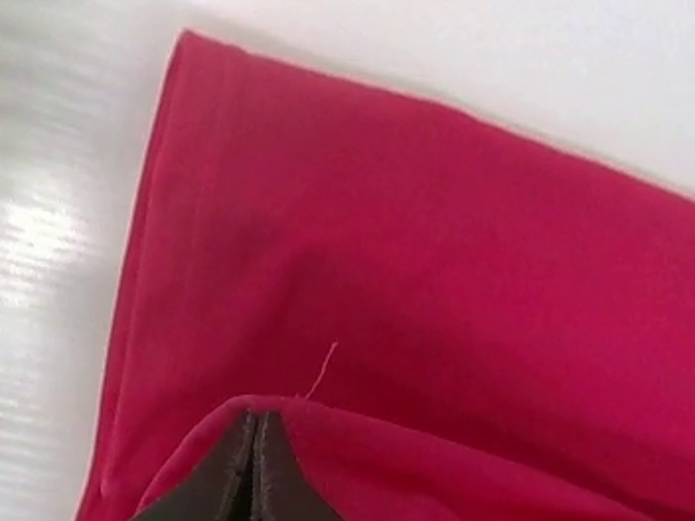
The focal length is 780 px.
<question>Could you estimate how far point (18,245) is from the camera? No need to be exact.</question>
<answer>0.21 m</answer>
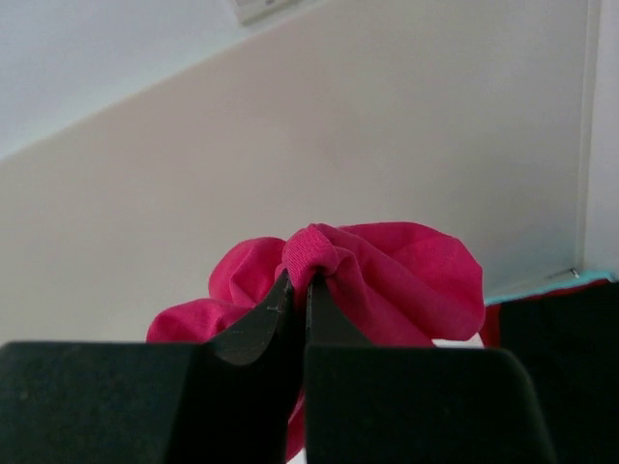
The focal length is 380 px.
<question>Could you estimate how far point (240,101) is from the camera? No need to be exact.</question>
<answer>0.43 m</answer>
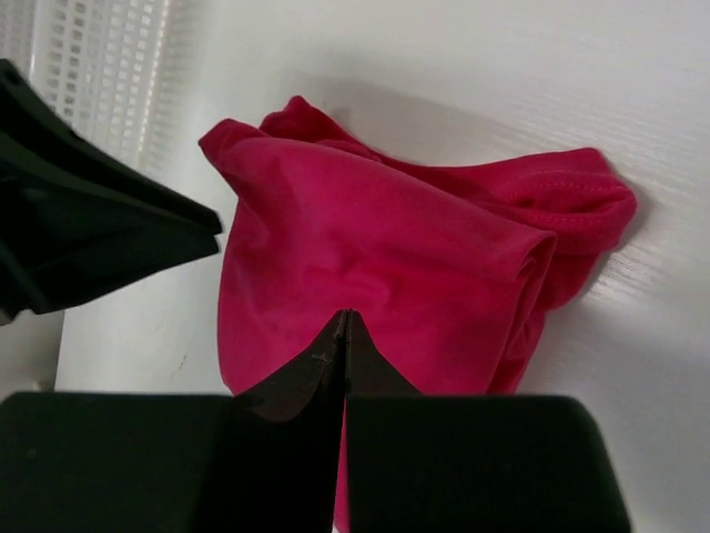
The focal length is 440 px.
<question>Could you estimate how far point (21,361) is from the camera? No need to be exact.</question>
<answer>0.67 m</answer>
